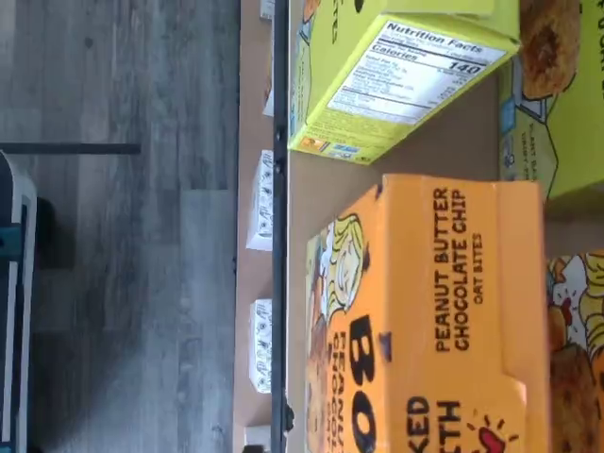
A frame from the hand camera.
Please tell me the depth of the spot at (256, 22) as seen from the camera. In meters, please.
1.020 meters

Which of the two, the spot at (349, 91) or the spot at (260, 29), is further from the camera?
the spot at (260, 29)

The spot at (140, 233) is how far from the camera (meters)?
1.003 meters

Please give distance of the spot at (140, 233) from the spot at (349, 91). In meters, please.
0.835 meters

For this image, determine the depth of the spot at (385, 99). In meters, please.
0.235 meters

